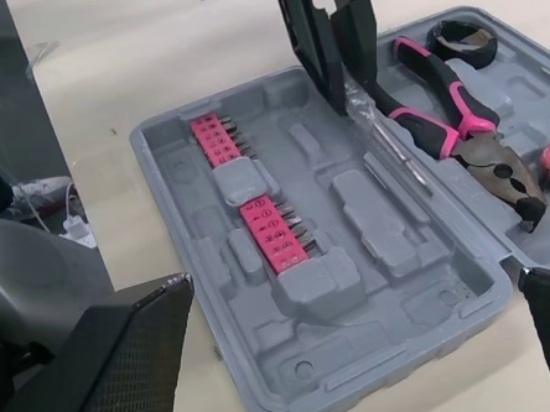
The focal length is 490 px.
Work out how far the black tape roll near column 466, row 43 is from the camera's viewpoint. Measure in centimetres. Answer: 31.9 cm.
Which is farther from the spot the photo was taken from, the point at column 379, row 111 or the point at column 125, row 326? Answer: The point at column 379, row 111.
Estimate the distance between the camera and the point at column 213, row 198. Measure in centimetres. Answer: 26.3 cm.
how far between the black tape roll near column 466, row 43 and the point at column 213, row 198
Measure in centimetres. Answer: 19.6 cm.
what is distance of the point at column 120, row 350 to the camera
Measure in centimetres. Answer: 6.8 cm.
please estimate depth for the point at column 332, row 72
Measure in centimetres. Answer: 24.9 cm.
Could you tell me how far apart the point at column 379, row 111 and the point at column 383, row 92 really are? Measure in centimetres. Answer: 2.1 cm.
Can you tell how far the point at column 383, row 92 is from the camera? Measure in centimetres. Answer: 29.3 cm.
